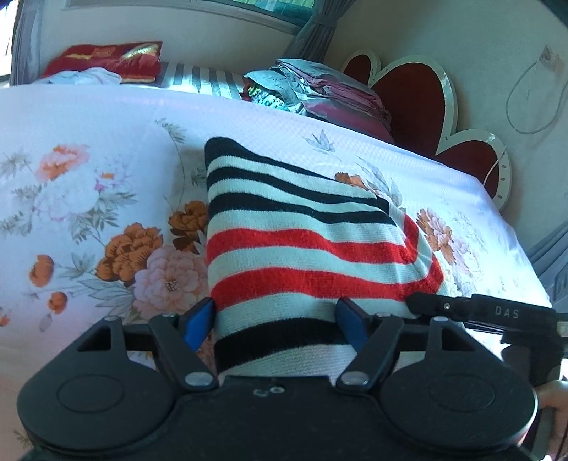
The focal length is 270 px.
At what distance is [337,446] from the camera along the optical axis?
0.129 feet

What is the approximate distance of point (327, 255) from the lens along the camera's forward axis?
0.180 meters

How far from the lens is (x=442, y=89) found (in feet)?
3.069

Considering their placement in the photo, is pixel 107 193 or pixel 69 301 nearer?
pixel 69 301

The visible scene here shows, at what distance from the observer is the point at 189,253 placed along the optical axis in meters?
0.194

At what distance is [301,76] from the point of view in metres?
0.932

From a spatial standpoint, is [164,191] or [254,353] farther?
[164,191]

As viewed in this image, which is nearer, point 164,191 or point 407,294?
point 407,294

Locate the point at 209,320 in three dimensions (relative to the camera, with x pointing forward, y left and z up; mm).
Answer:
(130, 36, -41)

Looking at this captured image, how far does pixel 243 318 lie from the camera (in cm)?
13.4

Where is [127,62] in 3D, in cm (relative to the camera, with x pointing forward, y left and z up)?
(87.5, 70.5, 83.4)

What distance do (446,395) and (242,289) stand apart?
11.5 centimetres

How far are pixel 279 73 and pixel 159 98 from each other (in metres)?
0.994

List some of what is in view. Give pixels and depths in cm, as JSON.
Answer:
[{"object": "striped knit sweater", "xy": [301, 245], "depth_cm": 17.8}, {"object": "floral bedspread", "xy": [89, 149], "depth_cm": 21.5}]

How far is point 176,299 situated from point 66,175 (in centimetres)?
16.8

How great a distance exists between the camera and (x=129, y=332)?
0.082m

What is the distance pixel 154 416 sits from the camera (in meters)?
0.044

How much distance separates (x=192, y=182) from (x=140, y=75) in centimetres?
111.6
